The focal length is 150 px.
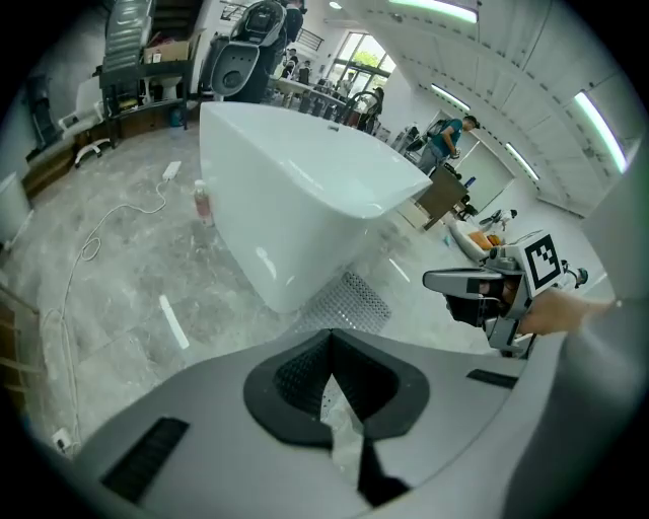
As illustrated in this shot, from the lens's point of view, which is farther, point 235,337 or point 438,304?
point 438,304

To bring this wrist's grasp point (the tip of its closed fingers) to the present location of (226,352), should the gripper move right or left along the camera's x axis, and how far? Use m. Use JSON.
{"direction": "left", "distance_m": 0.382}

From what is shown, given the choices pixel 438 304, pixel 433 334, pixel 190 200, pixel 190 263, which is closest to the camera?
pixel 190 263

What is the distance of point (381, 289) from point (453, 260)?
1.75m

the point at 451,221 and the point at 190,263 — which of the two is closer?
the point at 190,263

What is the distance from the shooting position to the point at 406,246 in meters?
1.41

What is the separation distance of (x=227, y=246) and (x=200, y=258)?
0.14 m

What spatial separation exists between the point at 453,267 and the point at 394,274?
4.440 ft

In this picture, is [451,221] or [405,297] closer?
[405,297]

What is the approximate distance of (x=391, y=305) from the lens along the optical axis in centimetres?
91.5

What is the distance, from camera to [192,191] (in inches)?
31.27

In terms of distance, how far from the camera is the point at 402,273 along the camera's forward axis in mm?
1145

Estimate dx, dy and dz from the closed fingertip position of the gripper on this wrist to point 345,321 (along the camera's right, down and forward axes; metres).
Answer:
(0.088, 0.277, 0.626)

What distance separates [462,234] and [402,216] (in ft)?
5.68

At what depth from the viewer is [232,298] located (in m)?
0.59

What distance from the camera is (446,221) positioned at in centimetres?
288.6

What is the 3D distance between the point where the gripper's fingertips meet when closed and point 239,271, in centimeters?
69.1

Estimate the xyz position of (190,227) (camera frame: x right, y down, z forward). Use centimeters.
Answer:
(-72.9, -15.4, 66.2)

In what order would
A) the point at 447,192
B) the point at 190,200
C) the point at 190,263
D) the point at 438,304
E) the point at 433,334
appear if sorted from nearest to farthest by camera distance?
the point at 190,263 < the point at 190,200 < the point at 433,334 < the point at 438,304 < the point at 447,192

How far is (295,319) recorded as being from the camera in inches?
25.55

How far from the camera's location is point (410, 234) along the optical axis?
1600 millimetres

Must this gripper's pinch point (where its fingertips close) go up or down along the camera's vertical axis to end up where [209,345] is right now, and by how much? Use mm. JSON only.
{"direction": "down", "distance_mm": 282}

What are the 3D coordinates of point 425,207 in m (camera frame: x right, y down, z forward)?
(1.327, -0.658, 1.808)

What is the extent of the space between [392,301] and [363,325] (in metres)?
0.30

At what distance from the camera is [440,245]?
6.198ft

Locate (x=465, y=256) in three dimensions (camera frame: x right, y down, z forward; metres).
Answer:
(2.576, 0.013, 2.272)

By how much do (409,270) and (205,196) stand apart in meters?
1.47
